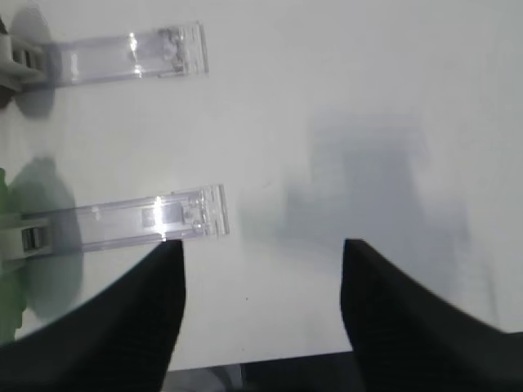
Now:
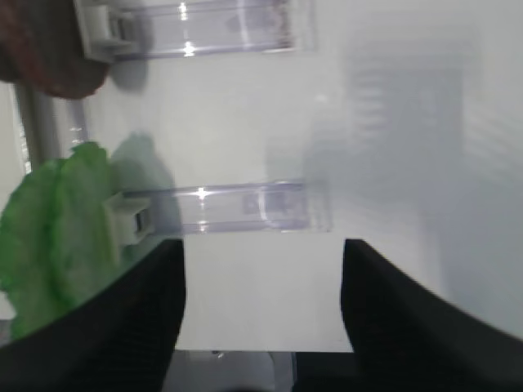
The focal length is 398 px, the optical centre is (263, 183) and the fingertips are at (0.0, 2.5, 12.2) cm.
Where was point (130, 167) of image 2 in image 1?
[32, 190]
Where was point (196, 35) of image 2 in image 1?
[100, 65]
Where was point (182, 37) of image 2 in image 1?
[88, 66]
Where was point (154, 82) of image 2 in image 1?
[60, 108]
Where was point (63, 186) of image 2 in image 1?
out of view
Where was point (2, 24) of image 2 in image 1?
out of view
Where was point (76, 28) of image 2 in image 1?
out of view
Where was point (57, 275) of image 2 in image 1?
out of view
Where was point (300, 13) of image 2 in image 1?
[192, 42]
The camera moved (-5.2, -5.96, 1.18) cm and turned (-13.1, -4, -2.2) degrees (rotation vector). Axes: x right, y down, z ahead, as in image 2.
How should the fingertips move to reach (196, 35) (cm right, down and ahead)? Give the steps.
In image 1: (100, 65)
Lens distortion: small
Without the rotation = (100, 65) rotated by (13.1, 4, 2.2) degrees = (124, -45)
Shift in y = -45 - 35 = -80 px
Pixels from centre = -45 - 183 = -228 px
Depth = (focal length * move down - pixels from centre * move ahead) / shift = (398 * (-5.96) - (-228) * 1.18) / (-80) = (-2372.08 - (-269.04)) / (-80) = -2103.04 / (-80) = 26.3 cm
Right of the camera = (x - centre x) * depth / focal length = (196 - 263) * 26.3 / 398 = -4.4 cm
Down from the camera = (y - centre y) * depth / focal length = (35 - 183) * 26.3 / 398 = -9.8 cm
Offset = (right, down, depth) - fingertips = (-4.4, -9.8, 26.3) - (0.0, 2.5, 12.2) = (-4.4, -12.3, 14.1) cm
Is that point where the fingertips would close? no
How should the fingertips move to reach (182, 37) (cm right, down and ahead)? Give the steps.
In image 1: (88, 66)
Lens distortion: small
Without the rotation = (88, 66) rotated by (13.1, 4, 2.2) degrees = (111, -44)
Shift in y = -44 - 37 = -81 px
Pixels from centre = -44 - 183 = -227 px
Depth = (focal length * move down - pixels from centre * move ahead) / shift = (398 * (-5.96) - (-227) * 1.18) / (-81) = (-2372.08 - (-267.86)) / (-81) = -2104.22 / (-81) = 26.0 cm
Right of the camera = (x - centre x) * depth / focal length = (182 - 263) * 26.0 / 398 = -5.3 cm
Down from the camera = (y - centre y) * depth / focal length = (37 - 183) * 26.0 / 398 = -9.5 cm
Offset = (right, down, depth) - fingertips = (-5.3, -9.5, 26.0) - (0.0, 2.5, 12.2) = (-5.3, -12.0, 13.8) cm
Is that point where the fingertips would close? no
